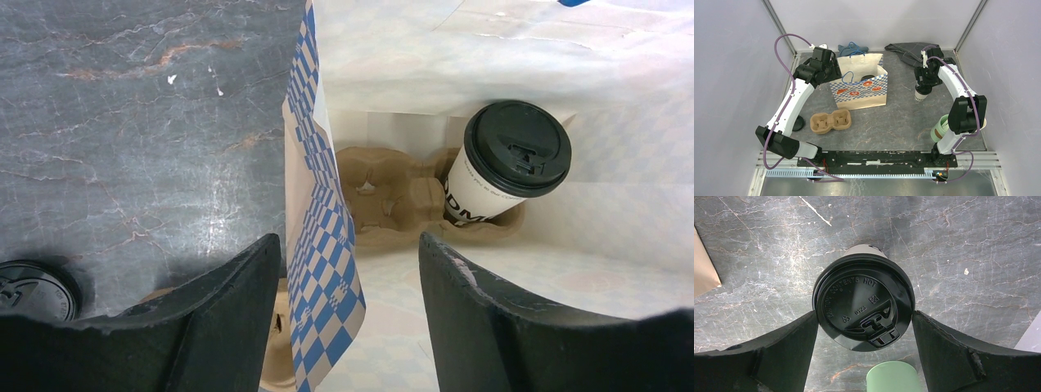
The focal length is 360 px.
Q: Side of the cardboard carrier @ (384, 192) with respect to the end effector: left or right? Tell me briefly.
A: Easy: right.
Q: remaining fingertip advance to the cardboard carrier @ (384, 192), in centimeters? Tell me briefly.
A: 17.6 cm more.
